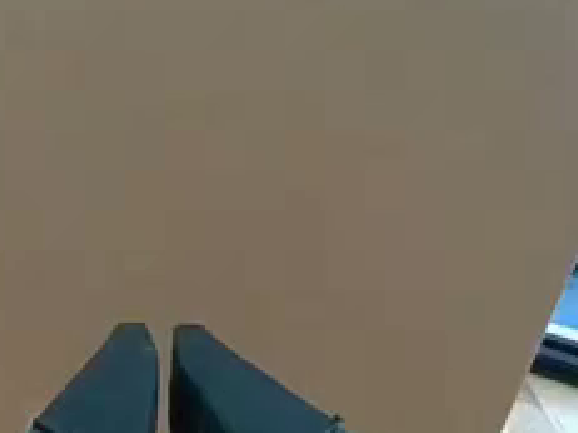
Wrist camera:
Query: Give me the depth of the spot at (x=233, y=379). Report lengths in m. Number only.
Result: 0.087
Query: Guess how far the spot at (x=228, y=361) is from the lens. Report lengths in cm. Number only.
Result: 9.3
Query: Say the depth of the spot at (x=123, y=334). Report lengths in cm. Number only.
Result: 9.9
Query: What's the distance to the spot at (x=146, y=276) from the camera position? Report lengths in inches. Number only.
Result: 10.3
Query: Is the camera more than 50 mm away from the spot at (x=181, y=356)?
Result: yes
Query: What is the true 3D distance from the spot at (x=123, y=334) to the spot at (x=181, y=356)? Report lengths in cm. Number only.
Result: 0.9
